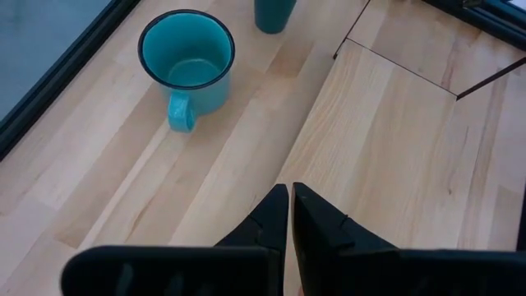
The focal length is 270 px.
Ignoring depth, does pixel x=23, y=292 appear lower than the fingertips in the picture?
Yes
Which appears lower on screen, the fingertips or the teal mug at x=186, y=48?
The fingertips
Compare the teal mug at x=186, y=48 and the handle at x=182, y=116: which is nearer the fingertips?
Nearer: the handle
